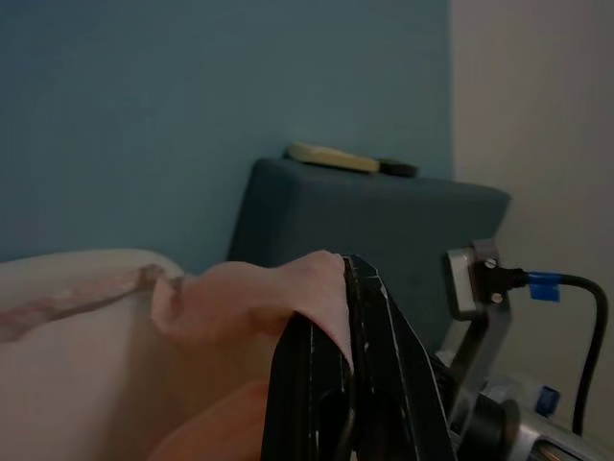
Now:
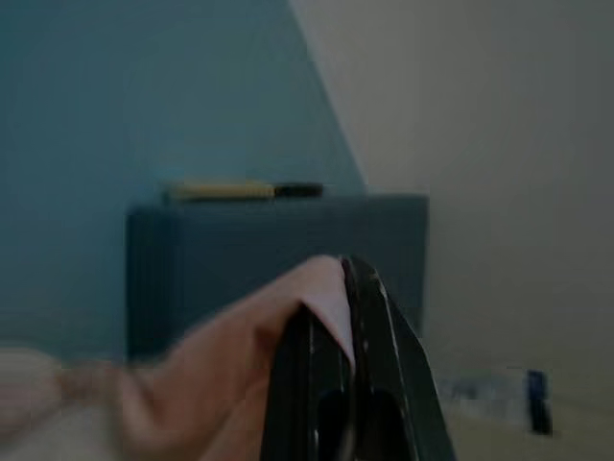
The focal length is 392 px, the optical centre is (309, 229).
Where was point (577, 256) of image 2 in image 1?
out of view
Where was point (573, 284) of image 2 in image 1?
out of view
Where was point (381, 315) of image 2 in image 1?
on the gripper
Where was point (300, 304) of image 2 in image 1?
on the gripper
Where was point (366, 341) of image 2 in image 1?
on the gripper
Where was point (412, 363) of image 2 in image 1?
on the gripper
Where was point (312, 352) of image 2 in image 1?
on the gripper
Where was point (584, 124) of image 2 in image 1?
out of view
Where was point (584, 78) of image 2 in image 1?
out of view
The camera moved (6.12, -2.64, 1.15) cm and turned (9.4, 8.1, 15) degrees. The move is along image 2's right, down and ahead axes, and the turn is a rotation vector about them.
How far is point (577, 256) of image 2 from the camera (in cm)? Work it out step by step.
Match in image 1: out of view, so can't triangulate
Estimated depth ≈ 87.2 cm
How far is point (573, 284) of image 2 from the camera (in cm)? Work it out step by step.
Match in image 1: out of view, so can't triangulate
Estimated depth ≈ 87.4 cm
